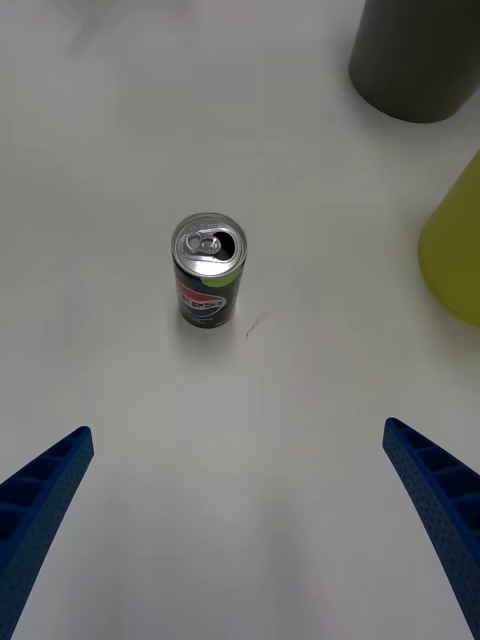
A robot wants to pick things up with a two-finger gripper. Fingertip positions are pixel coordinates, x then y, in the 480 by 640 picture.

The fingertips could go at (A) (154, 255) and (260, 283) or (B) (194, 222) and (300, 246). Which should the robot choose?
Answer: A

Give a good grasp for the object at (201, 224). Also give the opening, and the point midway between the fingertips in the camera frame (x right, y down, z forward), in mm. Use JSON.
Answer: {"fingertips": [[159, 262], [256, 269]], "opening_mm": 72, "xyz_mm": [-20, -42, 292]}

